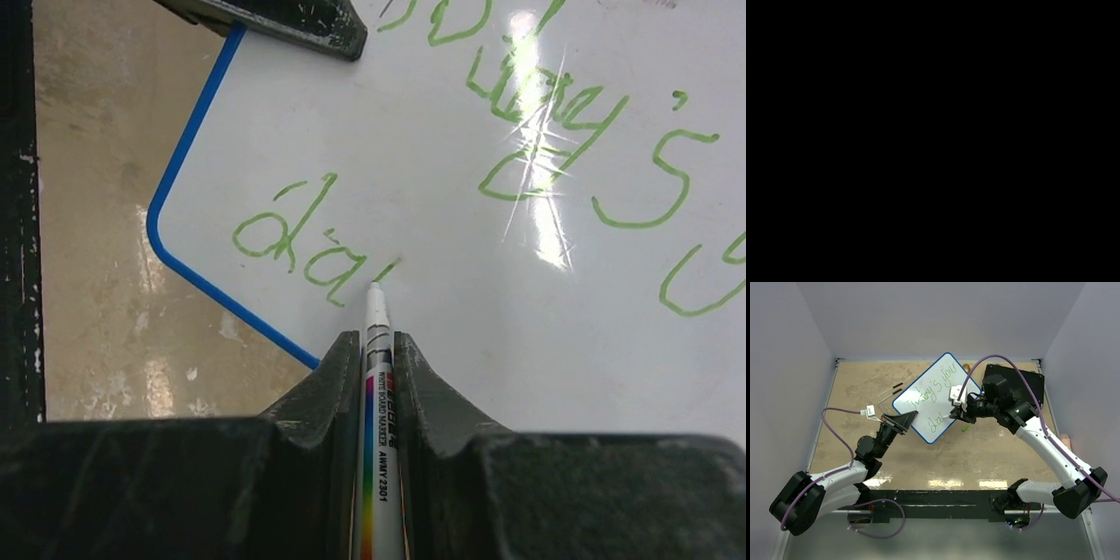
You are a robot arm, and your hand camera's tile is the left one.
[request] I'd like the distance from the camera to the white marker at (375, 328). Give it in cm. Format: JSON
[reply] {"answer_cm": 15}
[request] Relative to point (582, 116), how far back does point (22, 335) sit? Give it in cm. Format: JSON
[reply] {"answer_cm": 20}
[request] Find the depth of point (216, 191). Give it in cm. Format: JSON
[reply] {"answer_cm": 20}
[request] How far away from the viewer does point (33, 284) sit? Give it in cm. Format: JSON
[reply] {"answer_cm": 36}
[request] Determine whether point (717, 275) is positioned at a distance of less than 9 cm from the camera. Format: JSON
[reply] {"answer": false}
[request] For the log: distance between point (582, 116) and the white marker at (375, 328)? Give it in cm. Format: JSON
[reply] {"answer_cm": 10}
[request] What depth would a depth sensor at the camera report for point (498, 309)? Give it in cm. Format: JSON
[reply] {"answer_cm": 17}
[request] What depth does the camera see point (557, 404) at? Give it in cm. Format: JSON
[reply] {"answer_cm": 17}
